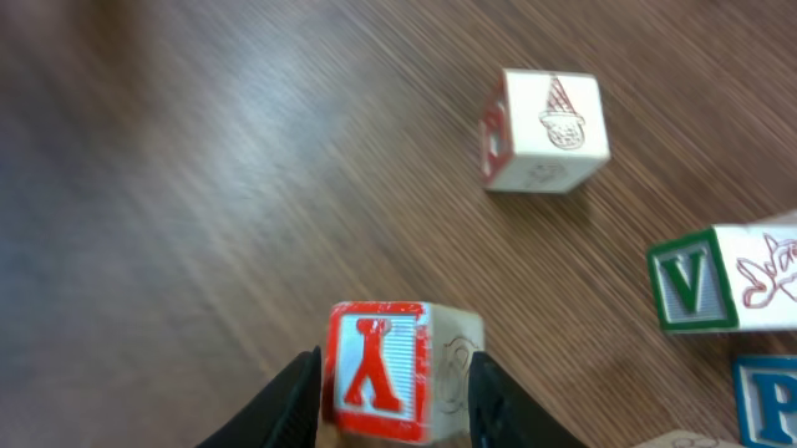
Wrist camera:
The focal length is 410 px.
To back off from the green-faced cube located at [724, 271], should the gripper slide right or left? Left
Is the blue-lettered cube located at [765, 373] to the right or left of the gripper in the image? Right
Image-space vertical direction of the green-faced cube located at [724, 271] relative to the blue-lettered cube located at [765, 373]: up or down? Up
